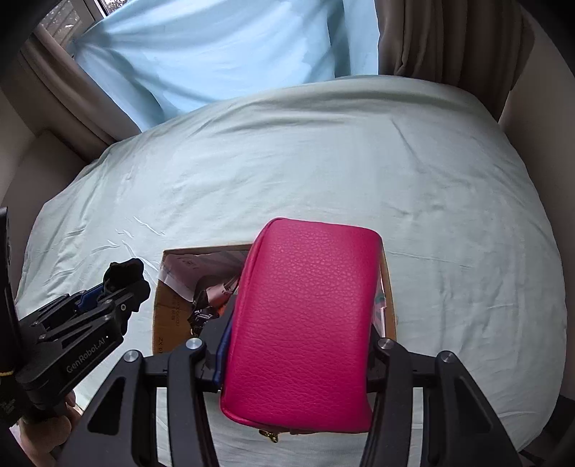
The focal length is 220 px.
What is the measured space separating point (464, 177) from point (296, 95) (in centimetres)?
42.7

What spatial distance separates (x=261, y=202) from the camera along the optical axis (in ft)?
1.28

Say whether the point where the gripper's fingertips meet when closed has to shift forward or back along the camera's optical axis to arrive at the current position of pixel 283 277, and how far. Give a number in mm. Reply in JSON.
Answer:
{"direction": "back", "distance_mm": 36}

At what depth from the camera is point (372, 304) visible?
3.36 inches

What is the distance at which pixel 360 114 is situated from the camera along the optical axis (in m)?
0.42

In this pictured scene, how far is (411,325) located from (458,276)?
11.0cm

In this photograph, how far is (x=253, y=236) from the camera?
0.37 m

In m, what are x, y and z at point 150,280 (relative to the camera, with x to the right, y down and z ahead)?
(-0.283, 0.073, 0.388)

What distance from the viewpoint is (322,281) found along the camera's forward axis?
0.09 meters

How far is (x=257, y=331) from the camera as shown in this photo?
0.08 meters

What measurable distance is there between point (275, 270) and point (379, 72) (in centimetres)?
74.6

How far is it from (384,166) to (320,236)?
0.34 metres

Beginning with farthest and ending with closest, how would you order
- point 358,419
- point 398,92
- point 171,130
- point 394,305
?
point 171,130, point 398,92, point 394,305, point 358,419

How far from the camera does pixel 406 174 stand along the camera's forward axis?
1.131 feet

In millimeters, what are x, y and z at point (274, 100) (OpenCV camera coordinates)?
(-32, -361, 466)

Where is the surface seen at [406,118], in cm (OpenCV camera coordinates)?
(27.6, -29.3, 39.3)

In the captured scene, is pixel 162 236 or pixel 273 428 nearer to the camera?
pixel 273 428

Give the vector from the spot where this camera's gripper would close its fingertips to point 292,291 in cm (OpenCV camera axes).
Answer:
(0.1, -1.7, -4.0)

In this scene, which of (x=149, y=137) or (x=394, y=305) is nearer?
(x=394, y=305)

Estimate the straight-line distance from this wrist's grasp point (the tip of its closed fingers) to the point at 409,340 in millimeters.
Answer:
227

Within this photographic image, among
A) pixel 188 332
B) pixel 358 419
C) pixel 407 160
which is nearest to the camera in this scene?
pixel 358 419

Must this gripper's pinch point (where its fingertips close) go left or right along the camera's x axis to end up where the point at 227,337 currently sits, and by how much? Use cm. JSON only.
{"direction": "left", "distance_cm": 2.6}

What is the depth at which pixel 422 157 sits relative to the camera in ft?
1.15

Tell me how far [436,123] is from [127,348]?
34.01 inches

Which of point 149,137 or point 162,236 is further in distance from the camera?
point 149,137

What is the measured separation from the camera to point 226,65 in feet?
1.96

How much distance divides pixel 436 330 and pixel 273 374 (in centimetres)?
28.5
